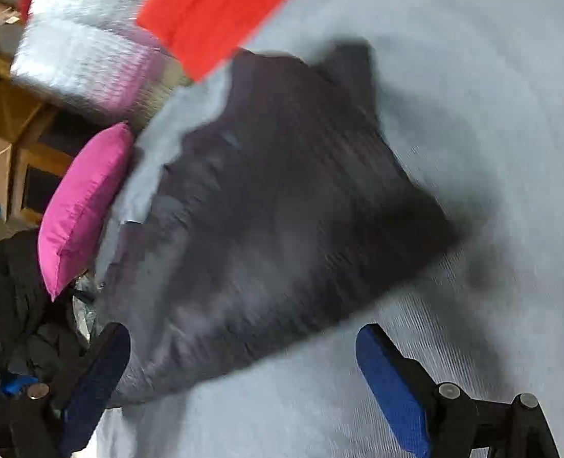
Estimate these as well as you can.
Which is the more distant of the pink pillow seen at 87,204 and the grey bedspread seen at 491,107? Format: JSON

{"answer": "pink pillow"}

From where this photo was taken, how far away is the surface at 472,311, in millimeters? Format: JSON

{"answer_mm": 122}

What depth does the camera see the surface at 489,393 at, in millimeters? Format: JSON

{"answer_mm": 99}

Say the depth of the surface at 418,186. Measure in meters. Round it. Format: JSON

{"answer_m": 0.17}

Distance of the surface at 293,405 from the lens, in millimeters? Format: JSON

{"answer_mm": 174}

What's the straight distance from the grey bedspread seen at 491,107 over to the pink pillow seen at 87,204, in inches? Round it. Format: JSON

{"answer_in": 25}

